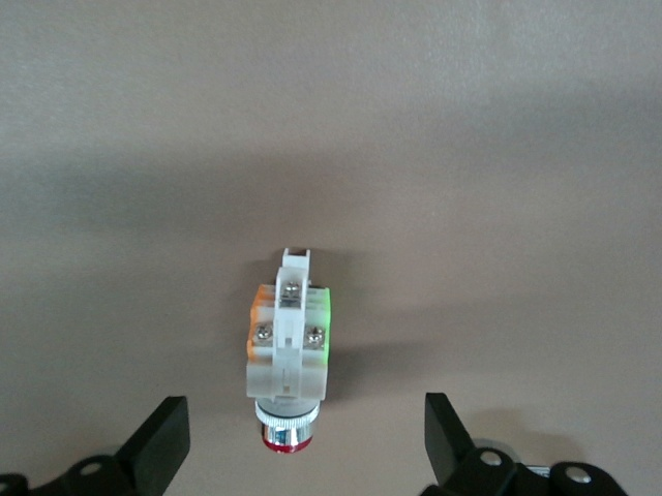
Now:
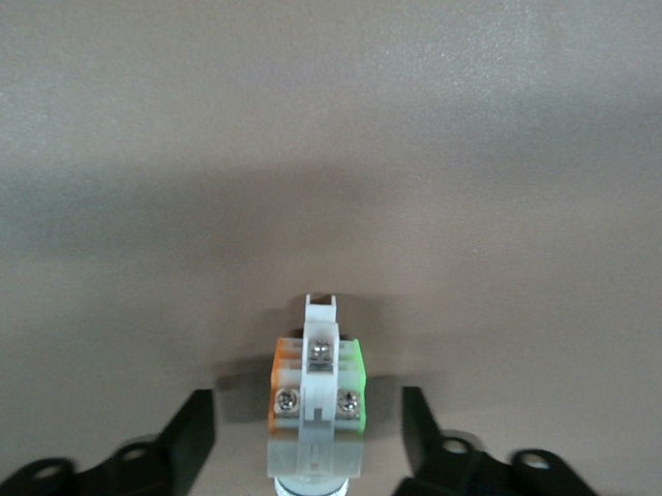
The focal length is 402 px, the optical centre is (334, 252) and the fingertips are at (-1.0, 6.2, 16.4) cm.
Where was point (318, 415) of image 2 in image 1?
[289, 344]
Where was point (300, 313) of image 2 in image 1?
[279, 264]
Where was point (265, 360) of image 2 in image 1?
[249, 304]
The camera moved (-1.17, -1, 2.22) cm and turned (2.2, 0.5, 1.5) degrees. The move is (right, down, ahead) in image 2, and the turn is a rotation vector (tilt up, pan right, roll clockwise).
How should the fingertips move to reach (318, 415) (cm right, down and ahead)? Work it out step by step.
Same point in image 1: (289, 344)
Lens distortion: small
Corrected for the turn = (289, 344) rotated by (-2.2, -0.5, -1.5) degrees = (288, 362)
Shift in y = 362 - 415 = -53 px
Pixels from centre = 362 - 252 = 110 px
Depth = (focal length * move down - pixels from centre * move ahead) / shift = (402 * (-1) - 110 * 2.22) / (-53) = (-402 - 244.2) / (-53) = -646.2 / (-53) = 12.2 cm
Right of the camera = (x - centre x) * depth / focal length = (318 - 334) * 12.2 / 402 = -0.5 cm
Down from the camera = (y - centre y) * depth / focal length = (415 - 252) * 12.2 / 402 = 4.9 cm
Offset = (right, down, depth) - fingertips = (-0.5, 4.9, 12.2) - (-1.0, 6.2, 16.4) = (0.5, -1.3, -4.2) cm
Would closing now pinch that exact spot? maybe
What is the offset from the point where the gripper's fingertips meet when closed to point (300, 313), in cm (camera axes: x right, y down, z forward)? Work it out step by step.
Same point in image 1: (279, 264)
Lens distortion: small
Corrected for the turn = (279, 264) rotated by (-2.2, -0.5, -1.5) degrees = (276, 281)
Shift in y = 281 - 313 = -32 px
Pixels from centre = 281 - 252 = 29 px
Depth = (focal length * move down - pixels from centre * move ahead) / shift = (402 * (-1) - 29 * 2.22) / (-32) = (-402 - 64.38) / (-32) = -466.38 / (-32) = 14.6 cm
Right of the camera = (x - centre x) * depth / focal length = (300 - 334) * 14.6 / 402 = -1.2 cm
Down from the camera = (y - centre y) * depth / focal length = (313 - 252) * 14.6 / 402 = 2.2 cm
Offset = (right, down, depth) - fingertips = (-1.2, 2.2, 14.6) - (-1.0, 6.2, 16.4) = (-0.2, -4.0, -1.8) cm
Would closing now pinch that exact spot? no
